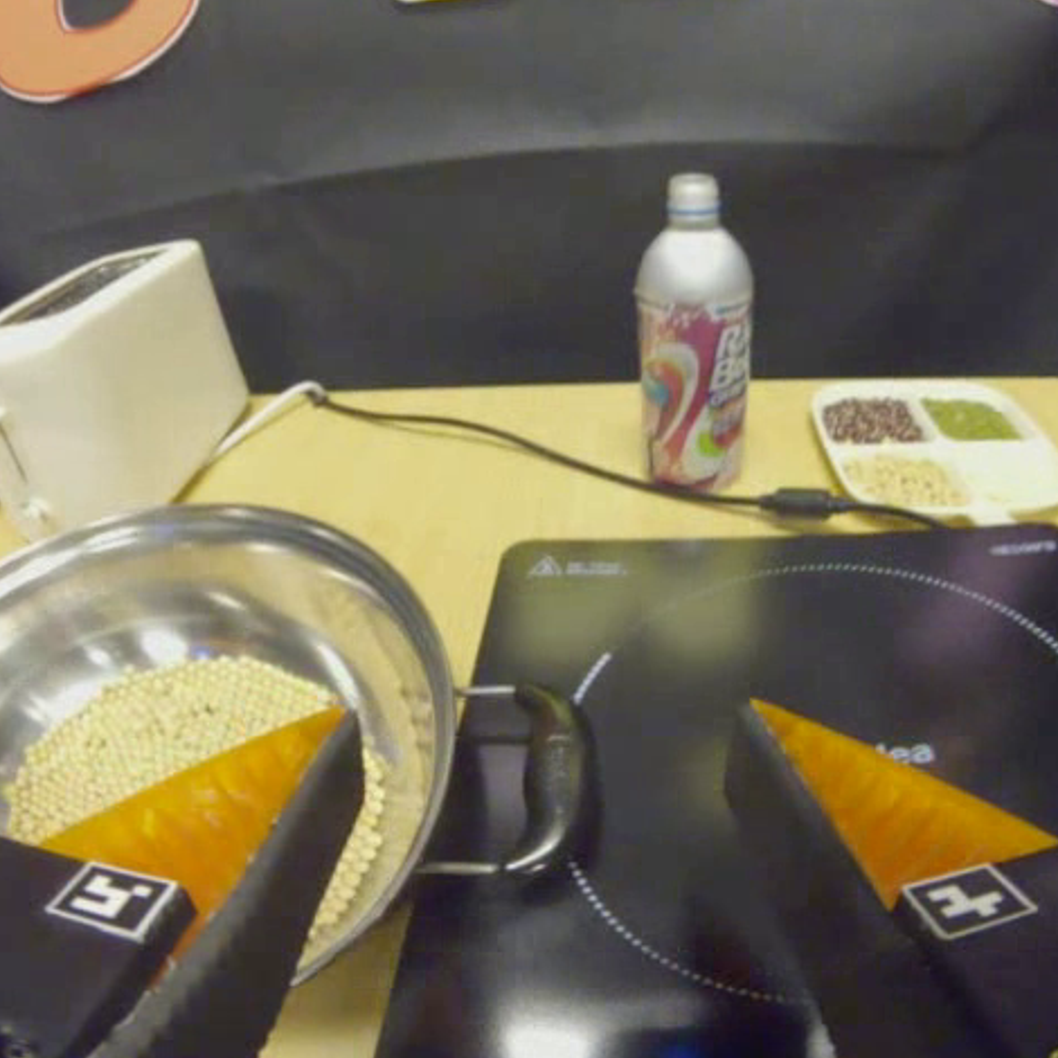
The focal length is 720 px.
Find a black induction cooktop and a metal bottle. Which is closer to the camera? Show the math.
Black induction cooktop: pixel (1009, 631), depth ≈ 24.3 cm
Metal bottle: pixel (696, 336), depth ≈ 38.0 cm
Depths: 24.3 < 38.0
Closer: black induction cooktop
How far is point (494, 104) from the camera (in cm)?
56.5
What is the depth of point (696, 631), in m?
0.275
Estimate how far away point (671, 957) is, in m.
0.153
